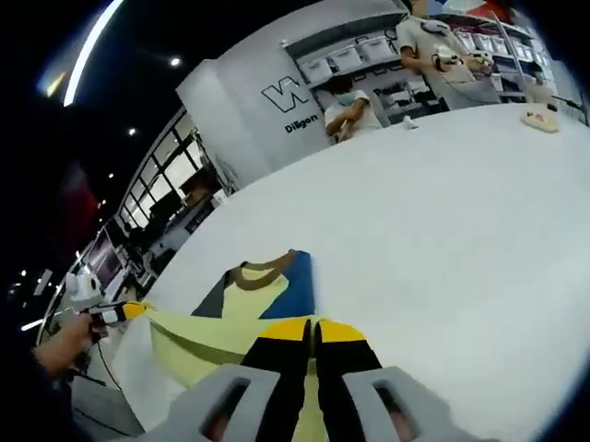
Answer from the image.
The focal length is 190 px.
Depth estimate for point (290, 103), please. Roughly 2.20 m
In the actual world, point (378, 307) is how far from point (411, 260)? Roughly 0.07 m
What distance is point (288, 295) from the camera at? Roughly 0.26 m
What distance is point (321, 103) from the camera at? Roughly 2.11 m
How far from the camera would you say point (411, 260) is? Roughly 0.21 m
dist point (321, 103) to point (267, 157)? Roughly 1.04 m
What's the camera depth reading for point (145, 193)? Roughly 3.84 m
